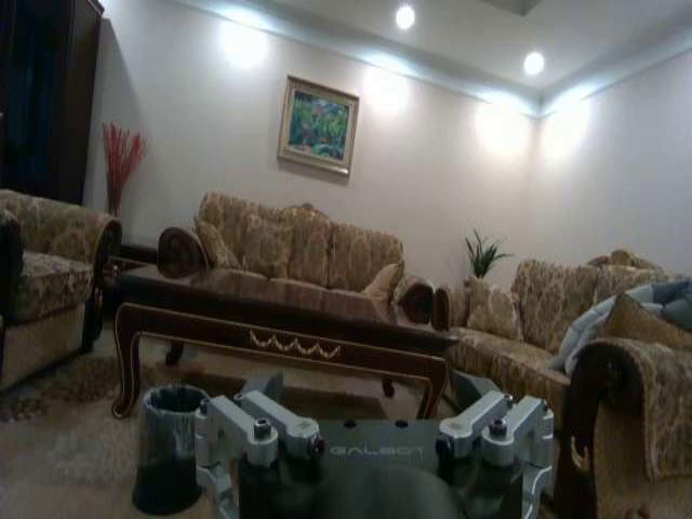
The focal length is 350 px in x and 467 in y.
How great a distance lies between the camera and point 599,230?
3059mm

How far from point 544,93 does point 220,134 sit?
3640 millimetres

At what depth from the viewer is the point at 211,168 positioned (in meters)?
3.537

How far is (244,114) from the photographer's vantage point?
3576mm

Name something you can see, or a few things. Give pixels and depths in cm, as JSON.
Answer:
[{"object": "table", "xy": [281, 307], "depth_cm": 171.1}, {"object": "bin", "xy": [170, 443], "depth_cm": 113.8}]

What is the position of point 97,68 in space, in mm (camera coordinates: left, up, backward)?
(2423, 1417, -3337)

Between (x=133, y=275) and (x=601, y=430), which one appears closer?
(x=601, y=430)

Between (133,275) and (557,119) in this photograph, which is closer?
(133,275)

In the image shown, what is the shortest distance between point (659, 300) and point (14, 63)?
15.247ft

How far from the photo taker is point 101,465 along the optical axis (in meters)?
1.307

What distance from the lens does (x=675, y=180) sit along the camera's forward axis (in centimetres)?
250.1

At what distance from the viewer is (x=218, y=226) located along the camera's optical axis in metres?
3.261

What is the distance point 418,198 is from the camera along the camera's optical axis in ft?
12.824

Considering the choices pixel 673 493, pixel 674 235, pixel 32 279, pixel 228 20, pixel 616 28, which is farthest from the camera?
pixel 228 20

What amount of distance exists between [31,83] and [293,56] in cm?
229.0

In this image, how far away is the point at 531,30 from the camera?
3162mm

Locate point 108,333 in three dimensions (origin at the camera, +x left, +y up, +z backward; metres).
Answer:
(1.739, -0.375, -2.501)

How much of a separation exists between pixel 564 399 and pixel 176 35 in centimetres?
393.7
